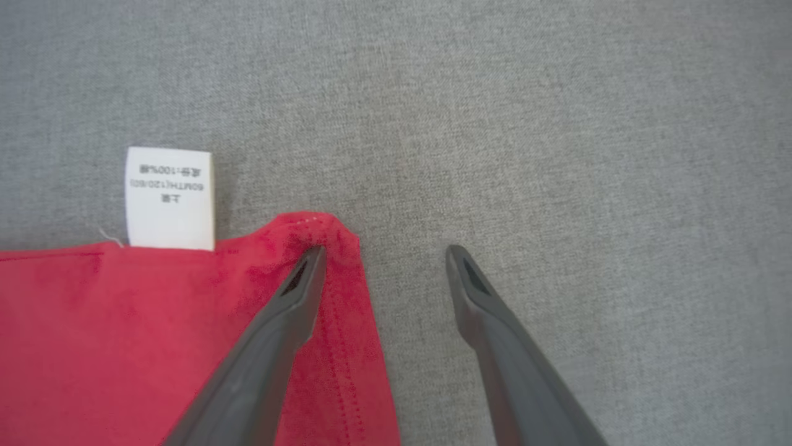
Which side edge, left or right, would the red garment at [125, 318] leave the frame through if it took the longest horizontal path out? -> right
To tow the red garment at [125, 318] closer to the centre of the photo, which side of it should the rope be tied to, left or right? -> right
